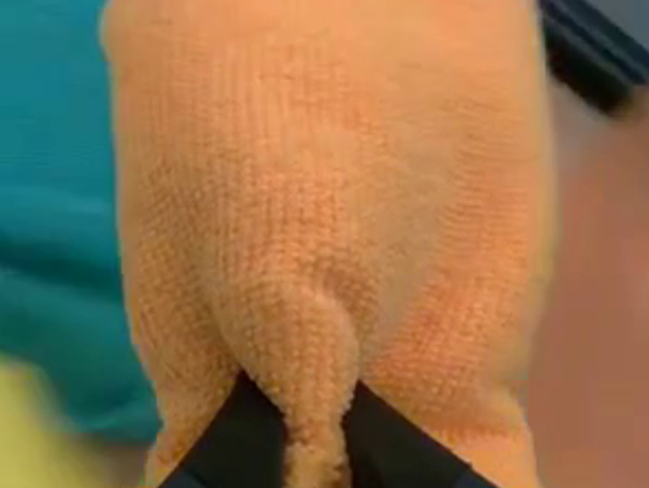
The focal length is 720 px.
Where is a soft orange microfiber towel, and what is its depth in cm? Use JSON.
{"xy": [323, 173], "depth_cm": 9.8}
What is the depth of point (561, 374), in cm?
29.6
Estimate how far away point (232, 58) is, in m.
0.104
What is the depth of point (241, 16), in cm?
10.6
